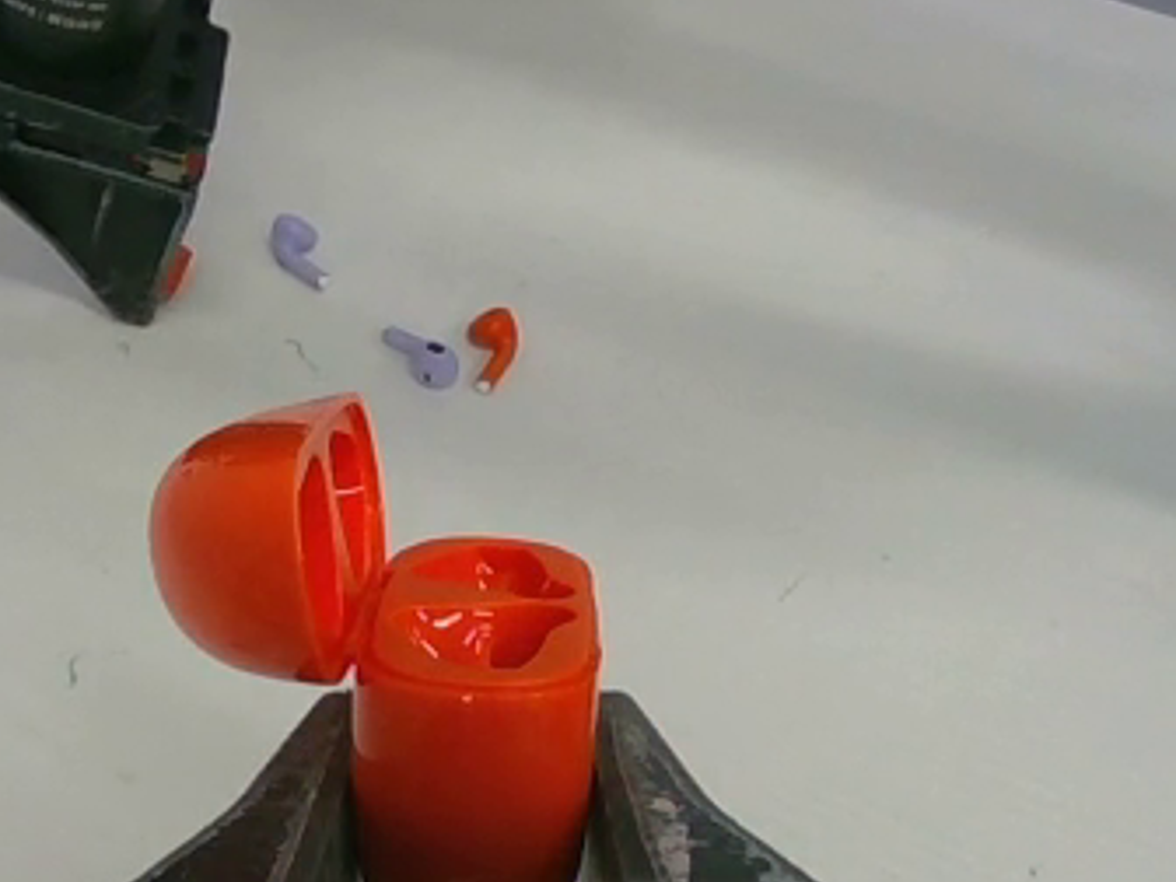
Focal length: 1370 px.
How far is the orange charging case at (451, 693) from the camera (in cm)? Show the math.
True size ≈ 4.6 cm
Opposite edges: (259, 418), (575, 871)
Size in pixels = √((575 - 259)² + (871 - 418)²) = 552 px
Distance from the camera = focal length × true size / size in pixels = 1370 × 4.6 / 552 = 11.4 cm
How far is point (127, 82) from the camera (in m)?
0.372
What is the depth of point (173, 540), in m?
0.110
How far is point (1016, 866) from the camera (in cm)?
36.5
